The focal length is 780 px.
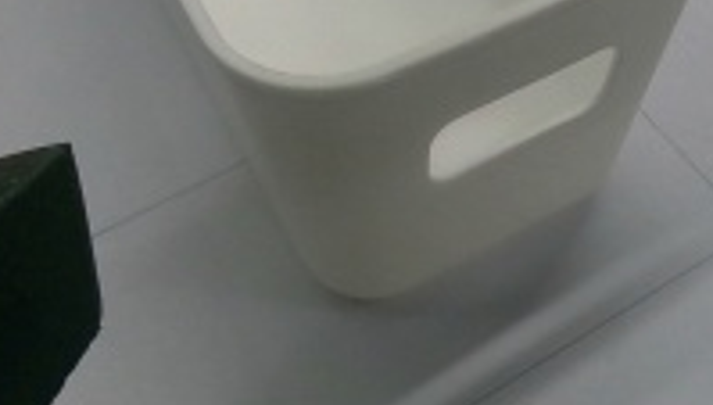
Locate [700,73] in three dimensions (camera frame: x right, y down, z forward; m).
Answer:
(0.101, -0.038, 0.223)

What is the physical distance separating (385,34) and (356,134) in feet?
0.408

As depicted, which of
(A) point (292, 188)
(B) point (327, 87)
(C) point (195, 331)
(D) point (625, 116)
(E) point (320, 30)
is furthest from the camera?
(E) point (320, 30)

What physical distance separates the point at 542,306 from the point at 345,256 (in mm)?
56

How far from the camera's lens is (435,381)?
0.184m

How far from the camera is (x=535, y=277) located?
0.195 meters

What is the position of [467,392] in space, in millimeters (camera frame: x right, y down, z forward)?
(27, 45, 181)

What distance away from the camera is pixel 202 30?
0.402 ft

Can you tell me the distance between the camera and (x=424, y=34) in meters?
0.239

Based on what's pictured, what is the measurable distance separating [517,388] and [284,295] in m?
0.063

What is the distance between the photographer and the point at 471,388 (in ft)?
0.596

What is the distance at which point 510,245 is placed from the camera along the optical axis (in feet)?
0.658

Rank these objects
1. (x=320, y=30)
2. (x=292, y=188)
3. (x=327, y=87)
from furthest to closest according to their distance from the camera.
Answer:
1. (x=320, y=30)
2. (x=292, y=188)
3. (x=327, y=87)

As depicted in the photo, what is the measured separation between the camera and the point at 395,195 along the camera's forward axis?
0.146 meters

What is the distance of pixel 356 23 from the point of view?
9.62 inches

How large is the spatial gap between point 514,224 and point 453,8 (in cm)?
8.6

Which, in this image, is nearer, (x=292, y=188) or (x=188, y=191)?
(x=292, y=188)

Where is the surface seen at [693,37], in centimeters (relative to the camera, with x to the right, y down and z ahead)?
(10.2, -5.0, 23.0)

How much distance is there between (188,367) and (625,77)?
0.122 metres

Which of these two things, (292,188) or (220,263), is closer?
(292,188)

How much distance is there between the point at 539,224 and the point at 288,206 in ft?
0.249

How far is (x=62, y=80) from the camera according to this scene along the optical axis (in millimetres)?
246

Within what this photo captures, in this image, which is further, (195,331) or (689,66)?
(689,66)
